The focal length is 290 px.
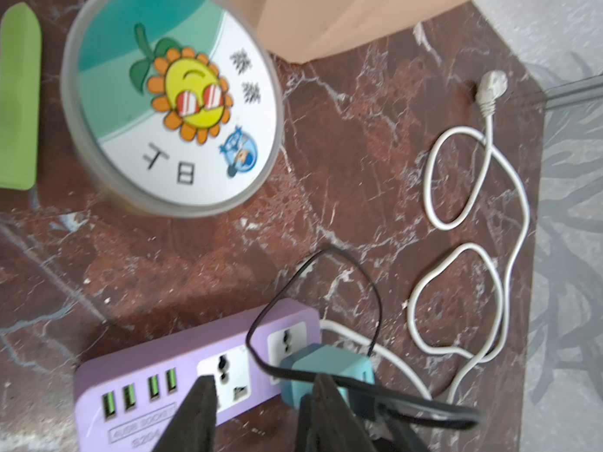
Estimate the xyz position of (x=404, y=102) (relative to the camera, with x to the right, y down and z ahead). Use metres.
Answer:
(0.111, -0.130, 0.345)

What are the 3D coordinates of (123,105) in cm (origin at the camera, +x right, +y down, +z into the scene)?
(-6.0, -3.8, 9.0)

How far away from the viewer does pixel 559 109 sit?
2.272 ft

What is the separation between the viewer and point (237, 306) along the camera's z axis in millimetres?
214

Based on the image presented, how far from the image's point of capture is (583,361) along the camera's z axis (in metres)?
0.612

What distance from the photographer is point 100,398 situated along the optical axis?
13.2 cm

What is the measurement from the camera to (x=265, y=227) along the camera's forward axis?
229 millimetres

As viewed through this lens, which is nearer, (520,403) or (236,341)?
(236,341)

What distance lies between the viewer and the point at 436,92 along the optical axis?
15.26 inches

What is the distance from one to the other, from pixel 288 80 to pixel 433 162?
0.210 m

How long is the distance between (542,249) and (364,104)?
59.1 cm

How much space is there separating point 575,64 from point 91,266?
0.832 metres

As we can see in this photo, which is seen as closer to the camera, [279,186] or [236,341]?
[236,341]

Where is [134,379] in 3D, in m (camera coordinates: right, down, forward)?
(-0.088, 0.075, 0.142)

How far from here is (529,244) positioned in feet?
1.989

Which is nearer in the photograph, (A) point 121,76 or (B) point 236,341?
(A) point 121,76

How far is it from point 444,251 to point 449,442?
0.802 ft

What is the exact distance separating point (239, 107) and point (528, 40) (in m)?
0.657

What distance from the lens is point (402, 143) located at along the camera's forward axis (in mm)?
345

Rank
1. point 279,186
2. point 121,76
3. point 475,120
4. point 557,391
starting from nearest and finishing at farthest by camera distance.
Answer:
point 121,76 < point 279,186 < point 475,120 < point 557,391

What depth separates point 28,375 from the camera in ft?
0.444

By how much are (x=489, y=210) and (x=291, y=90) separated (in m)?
0.393

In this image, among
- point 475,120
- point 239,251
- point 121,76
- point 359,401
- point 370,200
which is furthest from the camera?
point 475,120
